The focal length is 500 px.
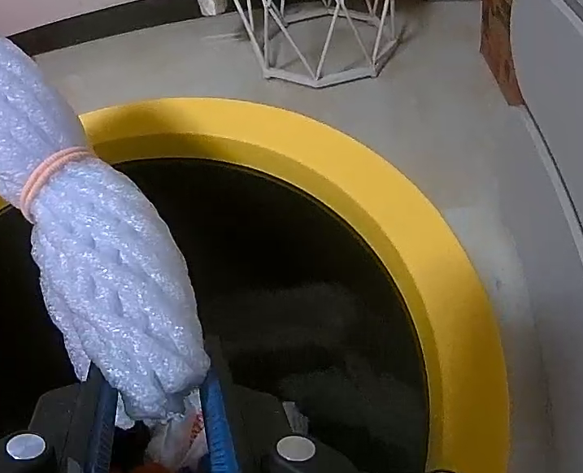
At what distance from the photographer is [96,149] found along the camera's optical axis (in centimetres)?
21.1

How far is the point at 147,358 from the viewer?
0.093 m

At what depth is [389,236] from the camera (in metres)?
0.156

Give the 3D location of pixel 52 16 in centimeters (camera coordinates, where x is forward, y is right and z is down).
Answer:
(128.2, -69.0, -67.9)

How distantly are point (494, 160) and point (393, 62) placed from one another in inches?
13.92

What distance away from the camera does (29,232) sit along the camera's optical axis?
0.222m

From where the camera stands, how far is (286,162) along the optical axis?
7.41 inches

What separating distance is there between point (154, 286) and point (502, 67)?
39.90 inches

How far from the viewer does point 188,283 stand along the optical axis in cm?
11.1

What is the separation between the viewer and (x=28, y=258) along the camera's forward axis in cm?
22.6

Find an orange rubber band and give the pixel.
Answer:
[48, 170]

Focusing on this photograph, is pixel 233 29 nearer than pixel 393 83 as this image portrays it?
No

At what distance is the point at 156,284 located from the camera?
104mm

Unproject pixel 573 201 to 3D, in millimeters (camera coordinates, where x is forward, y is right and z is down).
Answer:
(506, 330, -37)

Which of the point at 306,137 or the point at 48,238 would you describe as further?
the point at 306,137

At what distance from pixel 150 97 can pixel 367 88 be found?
1.694ft

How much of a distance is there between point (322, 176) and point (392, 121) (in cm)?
83.1

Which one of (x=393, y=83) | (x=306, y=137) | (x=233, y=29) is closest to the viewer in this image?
(x=306, y=137)
